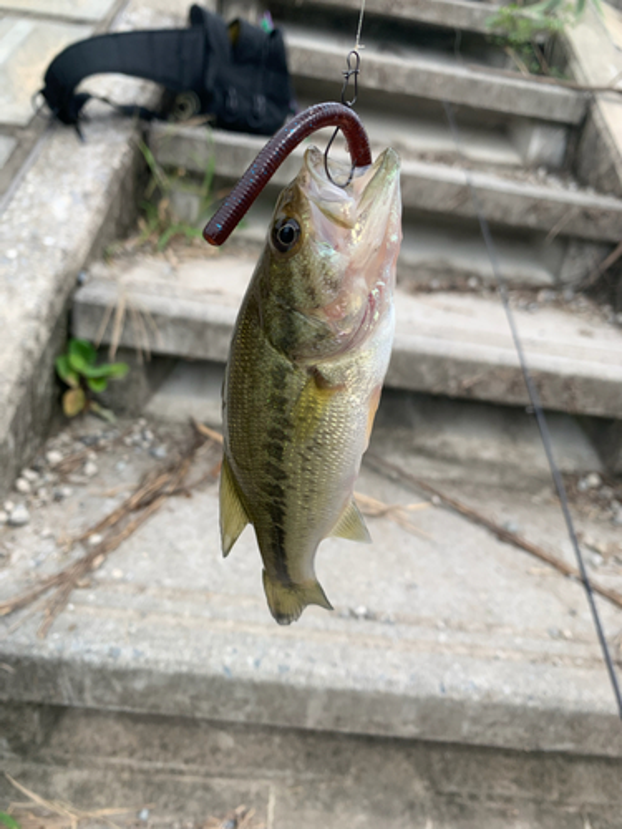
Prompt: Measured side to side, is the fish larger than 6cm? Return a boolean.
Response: True

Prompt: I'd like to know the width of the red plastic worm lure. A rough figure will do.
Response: 1cm.

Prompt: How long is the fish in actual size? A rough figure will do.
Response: 22cm.

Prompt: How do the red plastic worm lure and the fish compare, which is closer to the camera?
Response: The red plastic worm lure.

